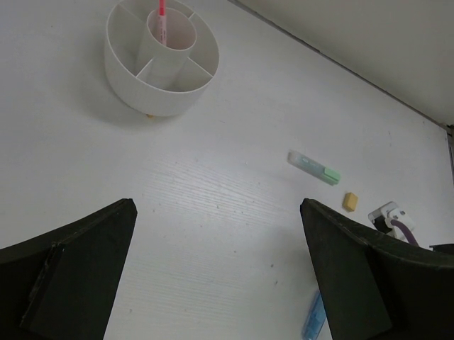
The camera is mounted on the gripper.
**how far left-right is the pink pen relative to the hand
In centimeters, please. A rough figure will do. Reply in plain English.**
Best guess: 8 cm left.

**What's the distance from my viewpoint to the pink pen (centimeters)? A rough figure will do. Reply in plain English.**
About 34 cm.

